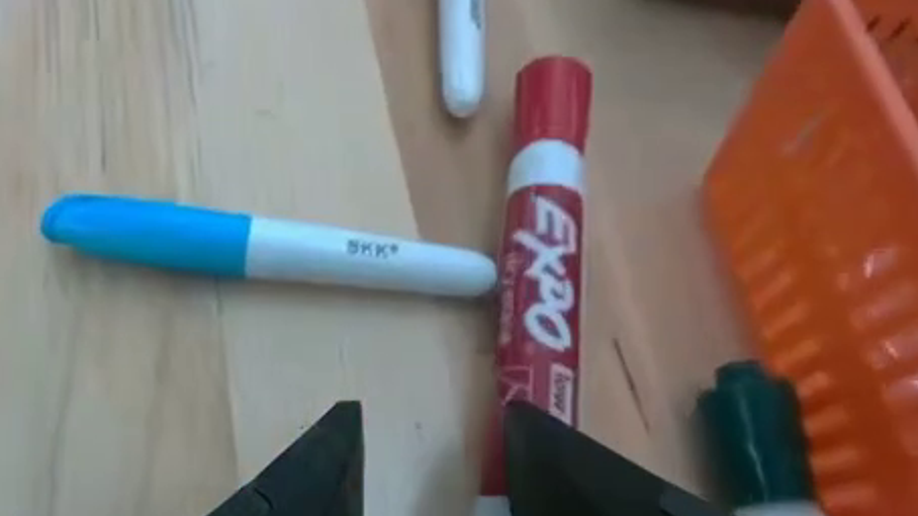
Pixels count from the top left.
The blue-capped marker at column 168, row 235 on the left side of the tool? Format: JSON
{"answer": true}
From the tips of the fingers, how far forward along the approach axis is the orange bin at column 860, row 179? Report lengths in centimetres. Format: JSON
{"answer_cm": 1.3}
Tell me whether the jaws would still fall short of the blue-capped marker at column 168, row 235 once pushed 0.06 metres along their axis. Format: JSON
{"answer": false}
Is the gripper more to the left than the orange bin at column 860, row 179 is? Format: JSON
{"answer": true}
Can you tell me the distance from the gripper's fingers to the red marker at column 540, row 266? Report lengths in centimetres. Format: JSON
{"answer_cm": 3.9}
